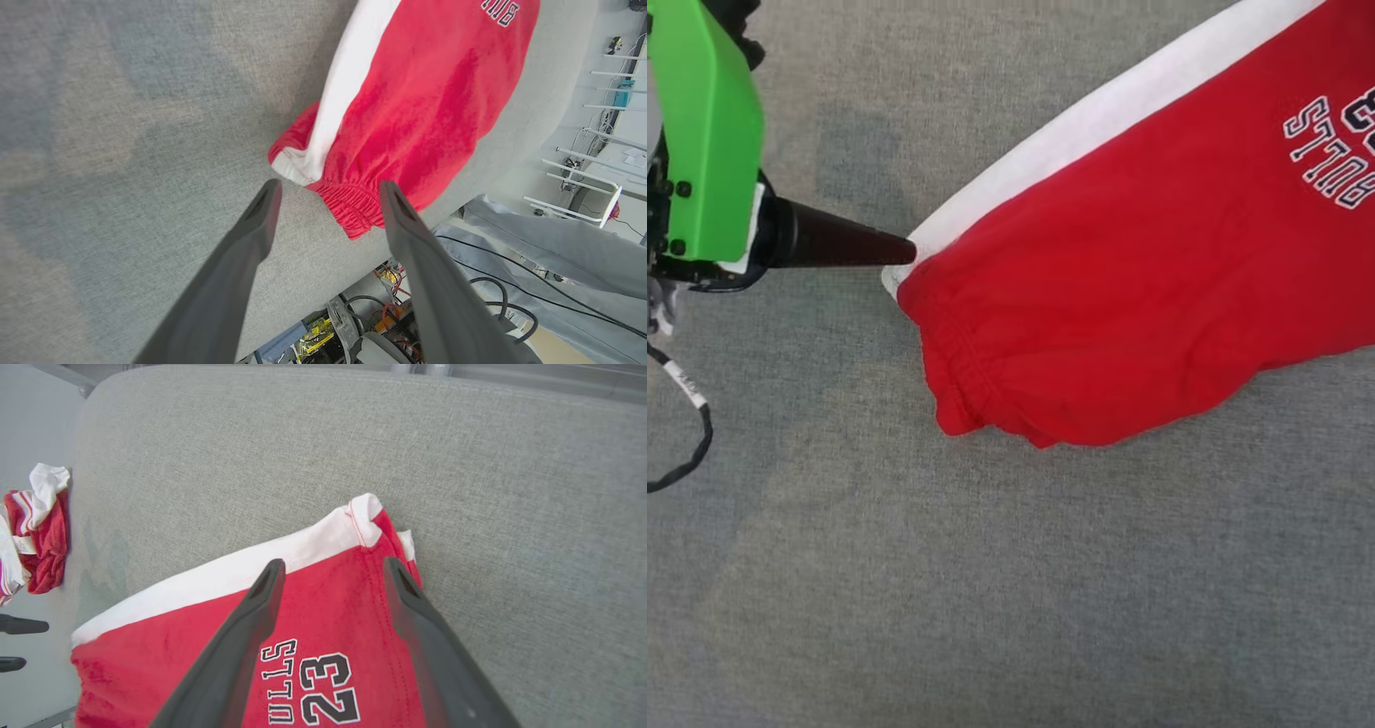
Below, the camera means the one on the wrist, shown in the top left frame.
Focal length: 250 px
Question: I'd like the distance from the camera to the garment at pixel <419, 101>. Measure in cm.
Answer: 19.3 cm

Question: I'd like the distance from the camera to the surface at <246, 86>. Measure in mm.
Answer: 138 mm

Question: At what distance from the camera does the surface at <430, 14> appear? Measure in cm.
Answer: 17.1 cm

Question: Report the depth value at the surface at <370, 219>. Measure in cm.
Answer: 17.7 cm

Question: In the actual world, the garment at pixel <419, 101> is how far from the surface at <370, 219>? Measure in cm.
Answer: 10.0 cm

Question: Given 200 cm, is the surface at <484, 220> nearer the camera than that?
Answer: yes

